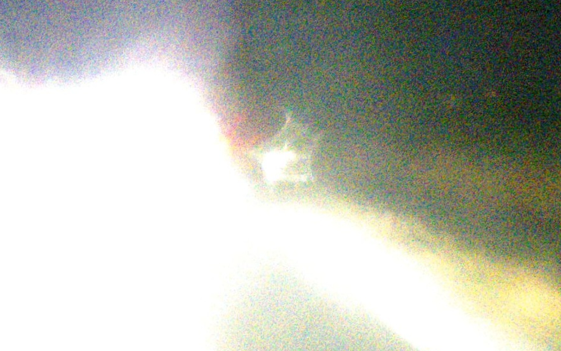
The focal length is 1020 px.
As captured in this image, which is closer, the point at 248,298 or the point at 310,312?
the point at 310,312

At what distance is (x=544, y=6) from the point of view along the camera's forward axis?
21.8m

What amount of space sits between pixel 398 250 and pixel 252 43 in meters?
48.2

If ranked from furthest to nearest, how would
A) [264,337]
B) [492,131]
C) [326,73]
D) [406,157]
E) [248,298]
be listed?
1. [326,73]
2. [406,157]
3. [492,131]
4. [248,298]
5. [264,337]

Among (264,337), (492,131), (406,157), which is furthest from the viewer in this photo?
(406,157)

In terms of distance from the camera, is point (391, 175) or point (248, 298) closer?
point (248, 298)

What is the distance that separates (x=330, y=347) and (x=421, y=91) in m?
31.0

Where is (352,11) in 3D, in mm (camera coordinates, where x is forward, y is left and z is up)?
(36982, -2588, 5630)

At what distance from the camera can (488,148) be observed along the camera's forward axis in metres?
24.0

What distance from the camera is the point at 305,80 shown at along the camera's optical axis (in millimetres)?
55455

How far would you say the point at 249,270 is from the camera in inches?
419

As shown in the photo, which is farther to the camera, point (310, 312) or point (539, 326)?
point (310, 312)

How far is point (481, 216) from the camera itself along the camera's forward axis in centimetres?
1749

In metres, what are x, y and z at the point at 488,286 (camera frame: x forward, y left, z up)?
(8.47, -1.67, -0.85)

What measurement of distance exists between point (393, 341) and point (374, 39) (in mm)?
30230

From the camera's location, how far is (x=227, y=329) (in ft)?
25.2

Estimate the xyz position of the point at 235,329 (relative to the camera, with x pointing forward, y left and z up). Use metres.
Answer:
(7.69, 0.34, -1.10)

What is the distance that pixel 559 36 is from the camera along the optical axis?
2132cm

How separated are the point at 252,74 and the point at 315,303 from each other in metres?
59.9

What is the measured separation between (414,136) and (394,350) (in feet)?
79.4

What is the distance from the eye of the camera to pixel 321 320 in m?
8.55

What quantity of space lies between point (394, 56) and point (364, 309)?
29447mm

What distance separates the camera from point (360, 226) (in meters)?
13.2
